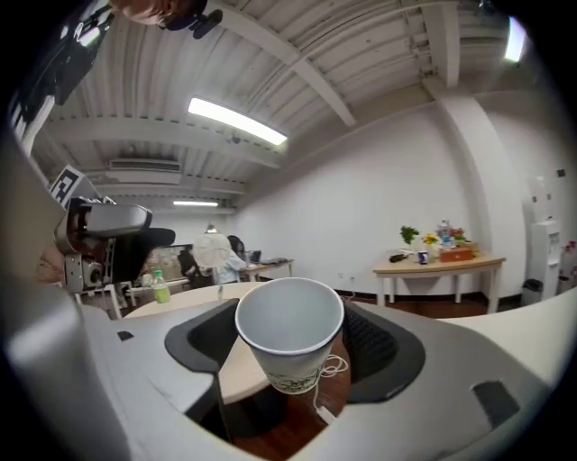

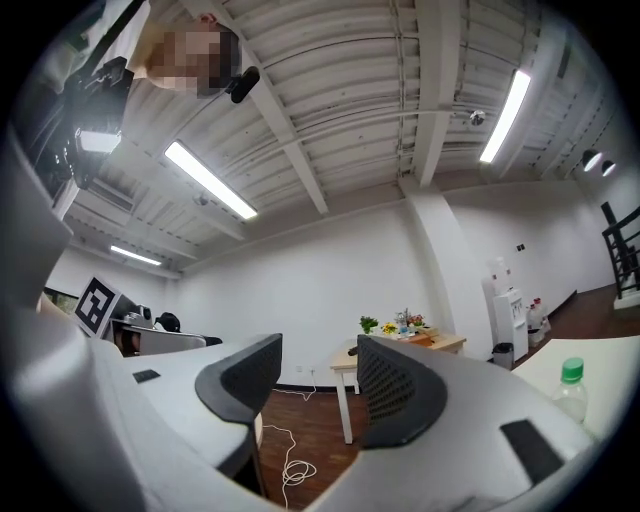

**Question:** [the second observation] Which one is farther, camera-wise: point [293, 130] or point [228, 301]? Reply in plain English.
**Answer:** As for point [293, 130] and point [228, 301], the farther away is point [228, 301].

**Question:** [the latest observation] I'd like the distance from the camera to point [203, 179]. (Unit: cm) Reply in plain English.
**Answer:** Relative to the camera, point [203, 179] sits at a depth of 114 cm.

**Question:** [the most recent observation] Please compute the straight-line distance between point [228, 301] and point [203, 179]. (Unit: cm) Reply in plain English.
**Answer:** Point [228, 301] and point [203, 179] are 232 cm apart.

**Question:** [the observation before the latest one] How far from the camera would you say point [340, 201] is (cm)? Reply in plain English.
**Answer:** Measured from the camera, point [340, 201] is 213 cm away.

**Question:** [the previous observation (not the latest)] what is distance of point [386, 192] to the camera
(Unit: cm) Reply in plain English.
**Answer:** Seen from the camera, point [386, 192] lies at a depth of 164 cm.

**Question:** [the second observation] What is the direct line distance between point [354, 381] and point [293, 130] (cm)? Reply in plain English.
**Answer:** Point [293, 130] lies at a distance from point [354, 381] of about 310 cm.

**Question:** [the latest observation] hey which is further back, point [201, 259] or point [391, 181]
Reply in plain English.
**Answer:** From the camera's viewpoint, the farther of point [201, 259] and point [391, 181] is point [201, 259].

